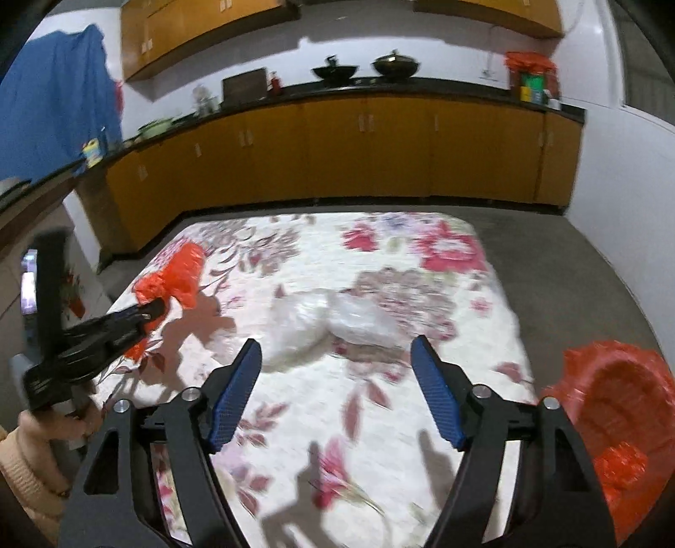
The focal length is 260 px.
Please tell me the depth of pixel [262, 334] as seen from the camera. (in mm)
around 247mm
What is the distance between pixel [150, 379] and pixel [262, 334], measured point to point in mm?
around 137mm
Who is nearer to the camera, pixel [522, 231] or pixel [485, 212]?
pixel [522, 231]
